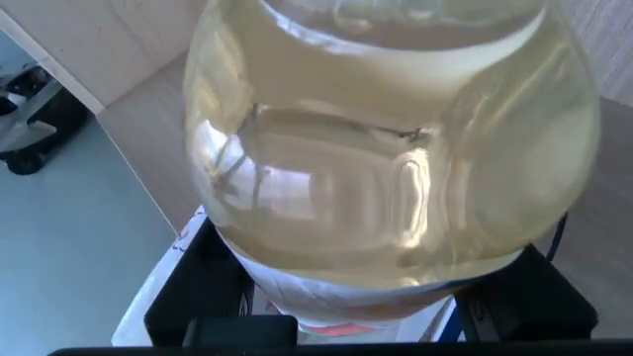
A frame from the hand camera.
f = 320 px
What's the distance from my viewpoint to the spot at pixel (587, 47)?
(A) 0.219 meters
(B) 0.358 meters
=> B
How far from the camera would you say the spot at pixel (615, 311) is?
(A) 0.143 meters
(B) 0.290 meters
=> B
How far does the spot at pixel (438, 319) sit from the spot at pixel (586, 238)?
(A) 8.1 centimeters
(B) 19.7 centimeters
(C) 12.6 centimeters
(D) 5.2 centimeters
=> B
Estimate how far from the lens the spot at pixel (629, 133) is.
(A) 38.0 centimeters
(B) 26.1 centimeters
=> A
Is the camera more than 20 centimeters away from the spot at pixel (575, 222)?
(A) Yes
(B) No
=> A
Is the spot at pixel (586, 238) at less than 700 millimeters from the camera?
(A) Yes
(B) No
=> A
